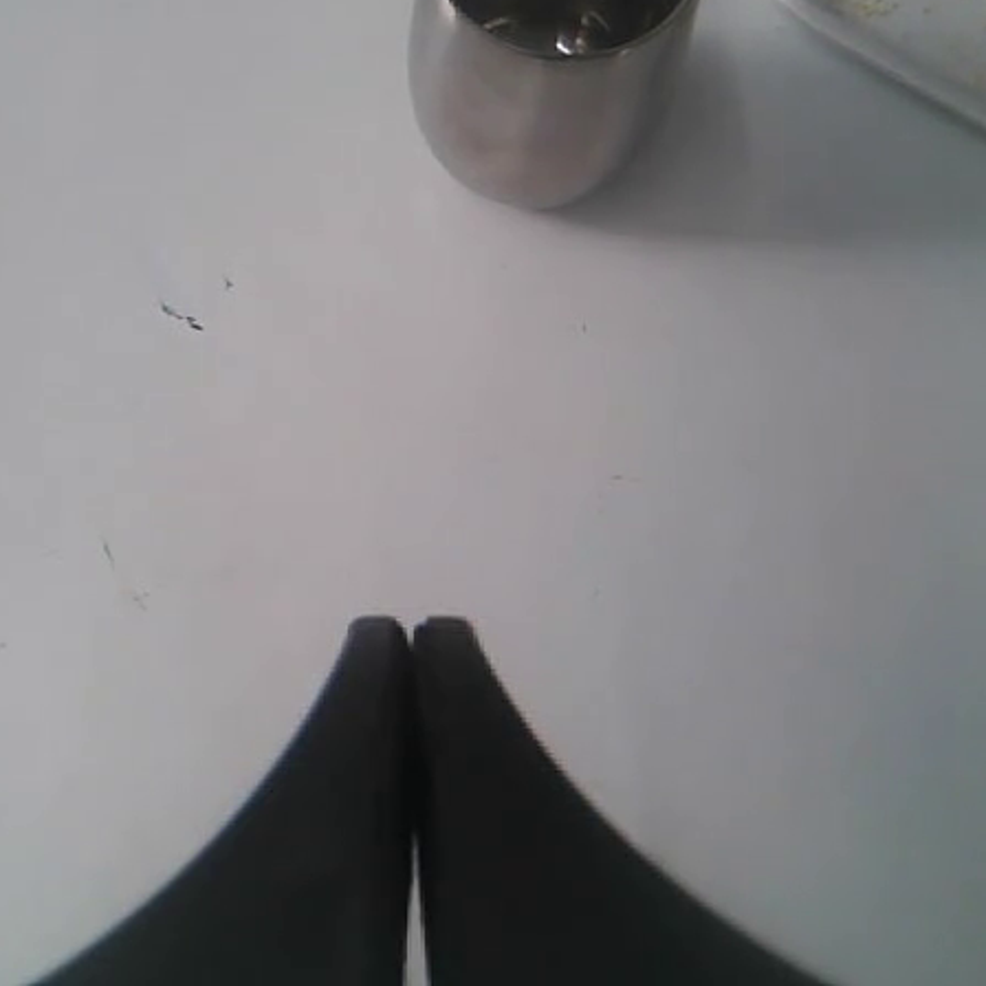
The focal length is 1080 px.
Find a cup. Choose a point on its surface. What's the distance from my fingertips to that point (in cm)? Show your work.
Where the fingertips would meet: at (407, 697), depth ≈ 12.0 cm
Cup: at (553, 64), depth ≈ 25.7 cm
Forward = object depth − fingertip depth = 25.7 − 12.0 = 13.7 cm
Right of the fingertips ≈ 3.6 cm
Down from the fingertips ≈ -11.3 cm
Total distance = √(forward² + right² + down²) = √(13.7² + 3.6² + (-11.3)²) = 18.1 cm
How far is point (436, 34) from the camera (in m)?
0.268
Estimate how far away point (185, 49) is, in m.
0.353
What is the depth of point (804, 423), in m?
0.306
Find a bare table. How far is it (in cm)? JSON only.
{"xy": [23, 370], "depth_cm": 30.7}
